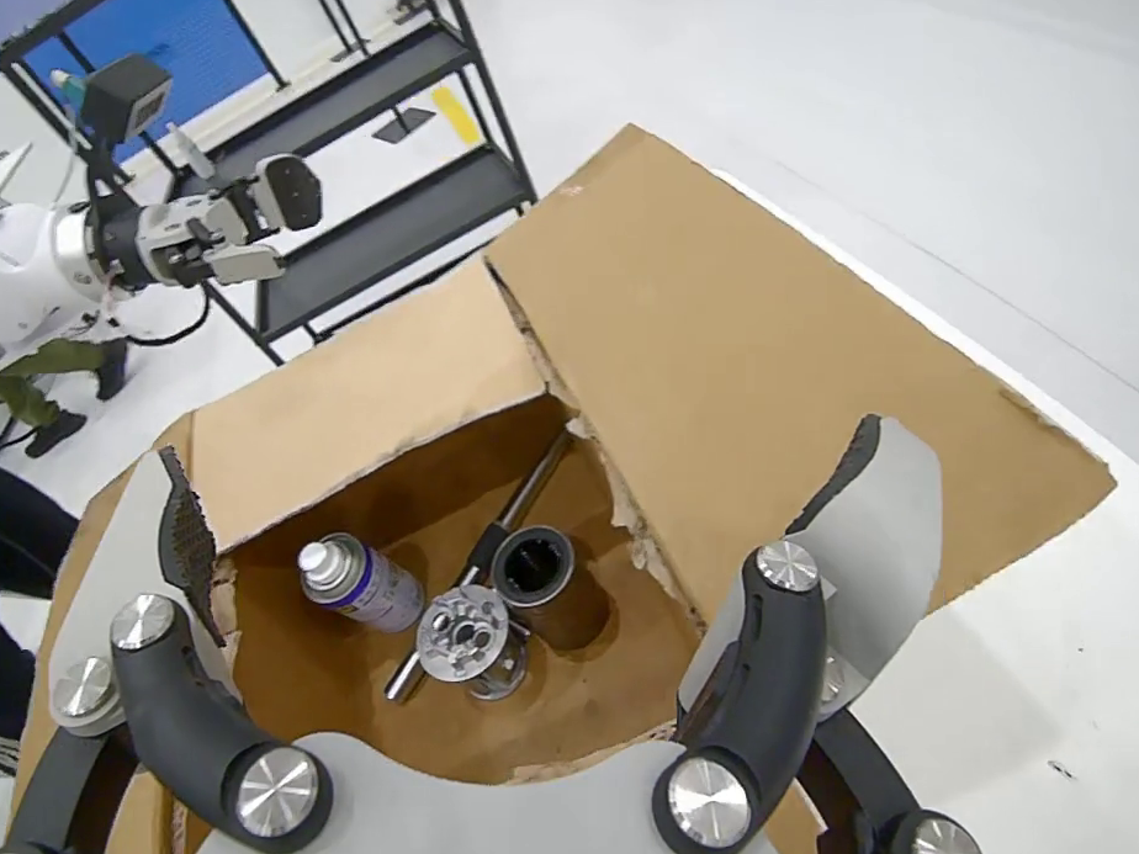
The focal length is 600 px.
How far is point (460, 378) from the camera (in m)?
0.333
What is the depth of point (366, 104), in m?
1.155
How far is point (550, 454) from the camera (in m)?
0.451
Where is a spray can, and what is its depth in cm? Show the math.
Pixel: (359, 584)
Edge pixels: (344, 616), (376, 552)
Apparent size = √((376 - 344)² + (616 - 552)²) = 72 px
Physical size ≈ 4.1 cm
Distance = focal length · physical size / apparent size = 600 · 4.1 / 72 = 34.2 cm
